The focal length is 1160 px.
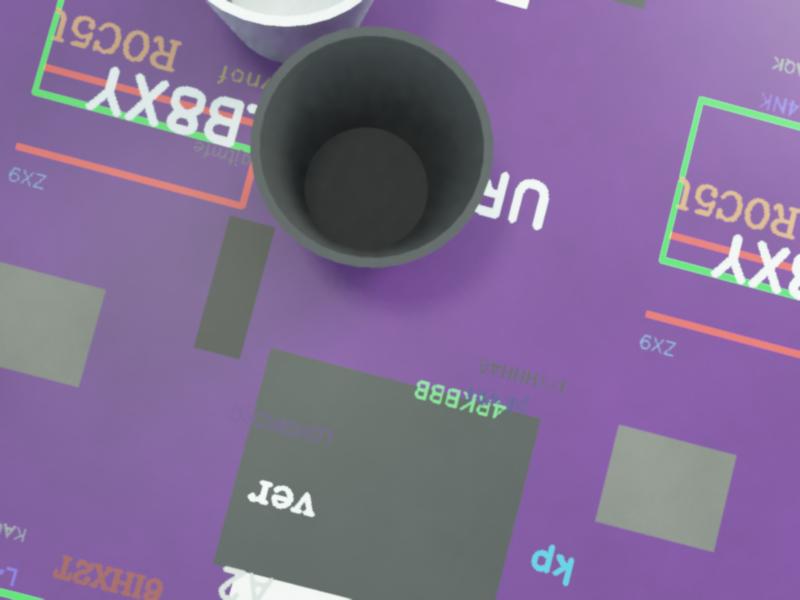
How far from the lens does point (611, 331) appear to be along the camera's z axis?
0.452 m

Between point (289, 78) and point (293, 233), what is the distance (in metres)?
0.050

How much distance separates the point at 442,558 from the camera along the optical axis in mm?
443

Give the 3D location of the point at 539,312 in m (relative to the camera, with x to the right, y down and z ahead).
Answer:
(0.054, 0.005, 0.451)

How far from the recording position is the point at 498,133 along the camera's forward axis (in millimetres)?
454

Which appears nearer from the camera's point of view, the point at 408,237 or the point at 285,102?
the point at 285,102

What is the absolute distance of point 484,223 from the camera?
45.2 cm

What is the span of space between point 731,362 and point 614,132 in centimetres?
10.1

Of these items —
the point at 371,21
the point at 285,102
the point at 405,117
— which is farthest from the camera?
the point at 371,21

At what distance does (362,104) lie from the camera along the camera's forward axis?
0.424 metres

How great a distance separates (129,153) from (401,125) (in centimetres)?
10.5

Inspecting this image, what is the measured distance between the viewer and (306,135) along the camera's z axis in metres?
0.422

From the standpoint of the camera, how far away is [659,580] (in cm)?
44.6

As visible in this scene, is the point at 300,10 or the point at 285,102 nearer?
the point at 285,102

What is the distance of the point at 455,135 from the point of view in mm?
396

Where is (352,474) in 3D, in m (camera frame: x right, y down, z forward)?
(-0.018, 0.067, 0.443)

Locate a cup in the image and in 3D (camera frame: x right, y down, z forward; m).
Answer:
(371, 147), at (-0.011, -0.059, 0.447)

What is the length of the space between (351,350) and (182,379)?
65 mm
